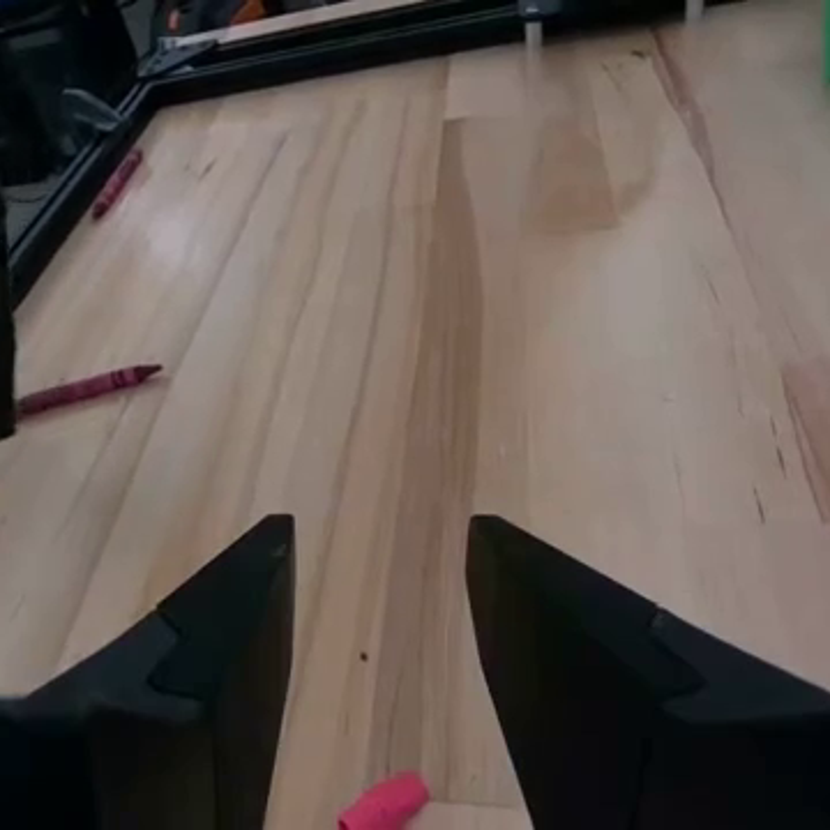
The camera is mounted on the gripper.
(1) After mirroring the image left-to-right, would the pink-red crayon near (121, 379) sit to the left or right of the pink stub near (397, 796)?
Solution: Right.
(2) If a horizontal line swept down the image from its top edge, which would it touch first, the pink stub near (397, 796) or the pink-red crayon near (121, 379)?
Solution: The pink-red crayon.
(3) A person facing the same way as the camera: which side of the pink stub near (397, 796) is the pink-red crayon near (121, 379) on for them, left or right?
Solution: Left.
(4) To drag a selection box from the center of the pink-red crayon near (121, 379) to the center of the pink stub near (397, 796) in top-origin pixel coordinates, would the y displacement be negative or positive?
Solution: Positive.
